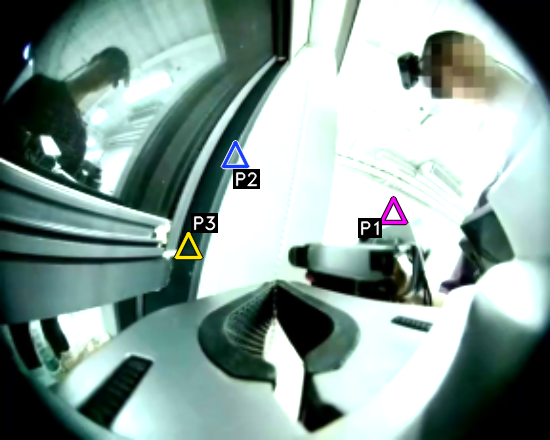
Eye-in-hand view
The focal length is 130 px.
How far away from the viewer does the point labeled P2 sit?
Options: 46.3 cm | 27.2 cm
27.2 cm
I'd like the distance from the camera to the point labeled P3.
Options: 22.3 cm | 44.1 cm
22.3 cm
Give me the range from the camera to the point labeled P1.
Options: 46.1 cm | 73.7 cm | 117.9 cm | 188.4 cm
188.4 cm
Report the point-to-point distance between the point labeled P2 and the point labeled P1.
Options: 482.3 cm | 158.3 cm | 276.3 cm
276.3 cm
